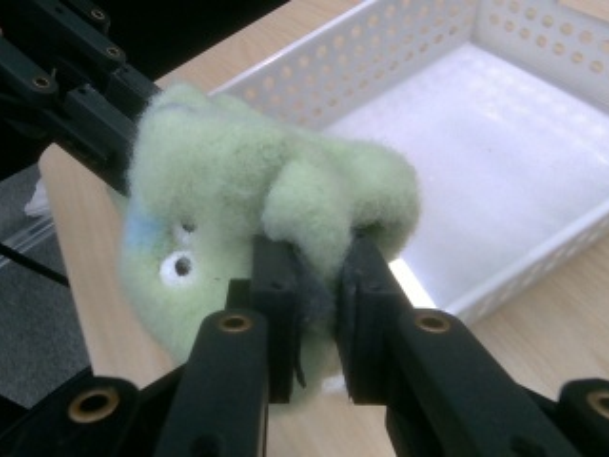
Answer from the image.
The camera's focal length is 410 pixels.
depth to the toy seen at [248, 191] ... 3.3 inches
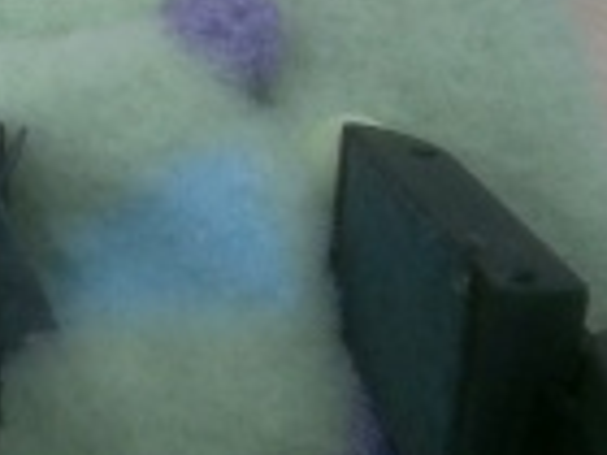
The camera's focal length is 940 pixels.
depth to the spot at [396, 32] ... 4.1 inches
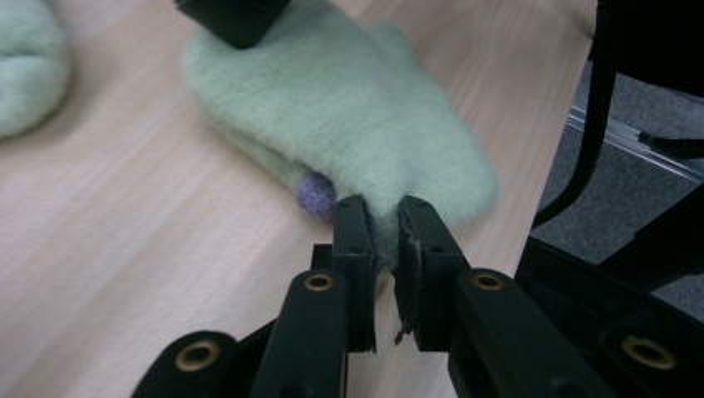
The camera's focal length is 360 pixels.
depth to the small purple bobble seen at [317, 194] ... 4.0 inches
